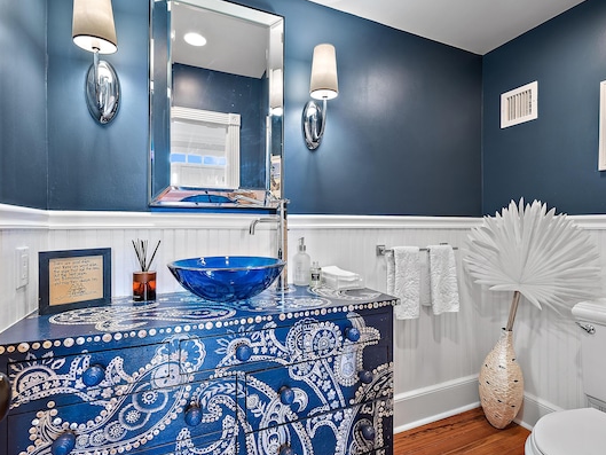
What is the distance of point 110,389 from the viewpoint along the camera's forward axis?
1.04 m

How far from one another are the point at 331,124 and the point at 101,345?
4.74 ft

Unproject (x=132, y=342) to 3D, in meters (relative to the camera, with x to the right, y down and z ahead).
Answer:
(-0.49, 0.33, 1.06)

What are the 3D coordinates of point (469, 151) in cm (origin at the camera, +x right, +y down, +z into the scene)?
(108, -49, 238)

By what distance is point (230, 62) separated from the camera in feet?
5.55

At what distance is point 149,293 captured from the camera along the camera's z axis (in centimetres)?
143

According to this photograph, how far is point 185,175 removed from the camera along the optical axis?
5.29 feet

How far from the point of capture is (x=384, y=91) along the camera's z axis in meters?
2.10

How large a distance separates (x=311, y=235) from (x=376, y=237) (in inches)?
15.9

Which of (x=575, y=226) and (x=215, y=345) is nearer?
(x=215, y=345)

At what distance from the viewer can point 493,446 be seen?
6.33 ft

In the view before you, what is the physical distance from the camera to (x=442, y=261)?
6.76ft

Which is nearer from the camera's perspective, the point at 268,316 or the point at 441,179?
the point at 268,316

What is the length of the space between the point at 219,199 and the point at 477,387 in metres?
2.00

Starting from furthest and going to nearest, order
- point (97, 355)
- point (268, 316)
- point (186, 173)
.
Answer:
point (186, 173), point (268, 316), point (97, 355)

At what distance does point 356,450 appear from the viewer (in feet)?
4.66

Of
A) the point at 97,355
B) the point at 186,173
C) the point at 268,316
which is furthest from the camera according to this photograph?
the point at 186,173

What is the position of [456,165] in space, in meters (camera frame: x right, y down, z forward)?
(0.98, -0.39, 2.33)

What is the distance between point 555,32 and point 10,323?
9.12 feet

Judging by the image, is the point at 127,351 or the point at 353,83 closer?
the point at 127,351

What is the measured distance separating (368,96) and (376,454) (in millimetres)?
1733

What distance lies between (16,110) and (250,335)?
1.01m

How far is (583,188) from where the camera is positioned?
6.23ft
